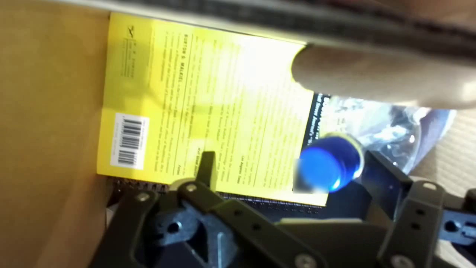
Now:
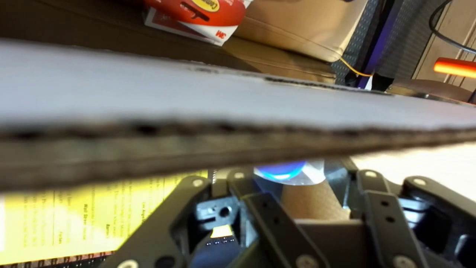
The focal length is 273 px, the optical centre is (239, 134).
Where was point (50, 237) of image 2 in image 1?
[172, 168]
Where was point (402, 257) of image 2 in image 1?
on the gripper
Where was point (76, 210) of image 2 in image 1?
[192, 150]
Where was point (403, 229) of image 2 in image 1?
on the gripper
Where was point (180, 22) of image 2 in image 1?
out of view
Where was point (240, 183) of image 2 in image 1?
on the gripper
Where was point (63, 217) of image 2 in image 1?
[182, 153]
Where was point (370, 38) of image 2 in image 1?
out of view
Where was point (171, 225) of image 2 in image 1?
on the gripper
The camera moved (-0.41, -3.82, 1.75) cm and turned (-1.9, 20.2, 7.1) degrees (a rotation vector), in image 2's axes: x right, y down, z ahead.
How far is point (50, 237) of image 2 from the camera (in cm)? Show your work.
Match in image 1: (172, 168)
Lens distortion: small
With the camera's turn undone = (172, 168) rotated by (1.9, -20.2, -7.1) degrees = (61, 180)
Parallax in y = 180 - 237 = -57 px
Pixels from centre = 180 - 134 = 46 px
Depth = (focal length × move down - pixels from centre × move ahead) / parallax = (273 × (-3.82) - 46 × 1.75) / (-57) = (-1042.86 - 80.5) / (-57) = -1123.36 / (-57) = 19.7 cm
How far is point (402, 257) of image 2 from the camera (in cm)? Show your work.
Match in image 1: it moves with the camera, so can't triangulate
Depth ≈ 7.1 cm
